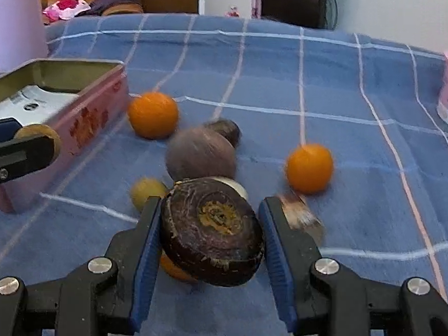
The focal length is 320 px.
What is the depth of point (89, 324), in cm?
5.4
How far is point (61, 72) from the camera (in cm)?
36.3
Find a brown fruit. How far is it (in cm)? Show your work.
Pixel: (196, 153)
Opposite edges: (165, 155), (234, 151)
Size in pixels = √((234 − 165)² + (155 − 151)²) = 69 px
True size ≈ 4.5 cm
Distance = focal length × true size ÷ size in pixels = 320 × 4.5 ÷ 69 = 20.9 cm
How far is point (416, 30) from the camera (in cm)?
106.1
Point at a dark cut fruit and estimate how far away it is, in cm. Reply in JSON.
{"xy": [210, 227], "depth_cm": 9.9}
